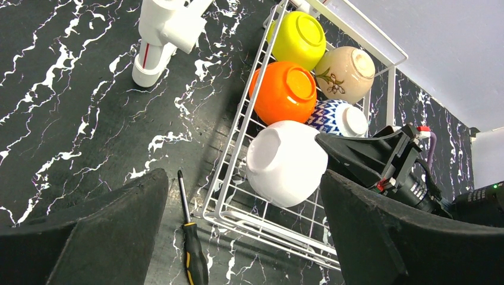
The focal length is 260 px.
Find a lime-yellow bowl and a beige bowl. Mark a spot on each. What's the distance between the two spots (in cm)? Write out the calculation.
Lime-yellow bowl: pixel (299, 43), depth: about 41.6 cm
Beige bowl: pixel (345, 66), depth: about 44.3 cm
Difference in the image plane: about 9.0 cm
Depth difference = 44.3 - 41.6 = 2.7 cm
Total distance = sqrt(difference in the image plane^2 + depth difference^2) = sqrt(9.0^2 + 2.7^2) = 9.4 cm
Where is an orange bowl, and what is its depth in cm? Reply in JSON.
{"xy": [286, 101], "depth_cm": 36.9}
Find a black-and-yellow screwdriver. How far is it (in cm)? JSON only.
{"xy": [197, 267], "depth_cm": 31.7}
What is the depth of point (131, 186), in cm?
11.0
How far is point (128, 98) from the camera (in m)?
0.355
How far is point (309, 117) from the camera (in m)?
0.434
